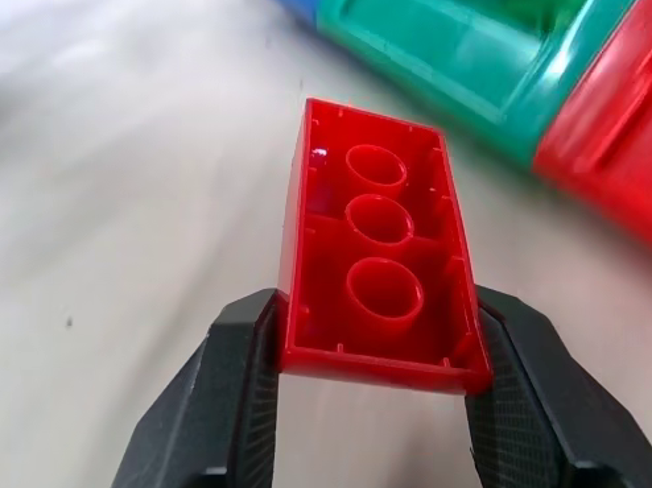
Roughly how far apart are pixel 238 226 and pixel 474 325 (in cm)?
10.7

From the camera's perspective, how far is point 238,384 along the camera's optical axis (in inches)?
2.59

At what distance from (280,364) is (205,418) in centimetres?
1.6

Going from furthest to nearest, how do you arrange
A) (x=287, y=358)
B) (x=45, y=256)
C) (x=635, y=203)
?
(x=45, y=256) > (x=635, y=203) > (x=287, y=358)

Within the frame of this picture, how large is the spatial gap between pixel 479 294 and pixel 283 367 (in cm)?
3.4

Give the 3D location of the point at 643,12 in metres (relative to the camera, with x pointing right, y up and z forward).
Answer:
(0.066, 0.049, 0.108)

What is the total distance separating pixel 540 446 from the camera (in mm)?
59

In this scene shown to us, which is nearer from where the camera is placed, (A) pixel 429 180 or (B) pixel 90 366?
(A) pixel 429 180

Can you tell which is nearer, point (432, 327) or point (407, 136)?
point (432, 327)

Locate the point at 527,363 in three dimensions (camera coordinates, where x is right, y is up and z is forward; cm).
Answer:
(2.6, -1.6, 6.7)

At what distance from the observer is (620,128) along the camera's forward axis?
0.109 m

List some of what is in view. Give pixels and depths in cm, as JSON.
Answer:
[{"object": "red block", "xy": [378, 264], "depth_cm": 8.4}]

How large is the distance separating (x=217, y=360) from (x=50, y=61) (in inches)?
11.42

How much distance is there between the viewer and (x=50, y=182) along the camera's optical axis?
8.16 inches

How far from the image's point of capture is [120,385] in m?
0.131

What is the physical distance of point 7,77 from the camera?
0.943 feet

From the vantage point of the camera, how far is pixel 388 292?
0.087 m

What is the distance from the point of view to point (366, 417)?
4.36 inches
